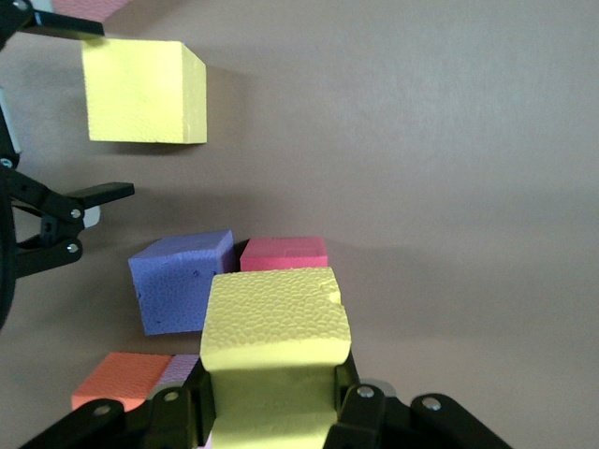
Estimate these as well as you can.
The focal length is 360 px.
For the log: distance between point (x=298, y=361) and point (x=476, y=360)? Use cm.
27.0
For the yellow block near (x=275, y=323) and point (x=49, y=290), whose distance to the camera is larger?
point (x=49, y=290)
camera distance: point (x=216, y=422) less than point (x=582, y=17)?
Yes
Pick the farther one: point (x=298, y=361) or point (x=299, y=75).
point (x=299, y=75)
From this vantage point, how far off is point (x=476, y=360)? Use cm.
32.9
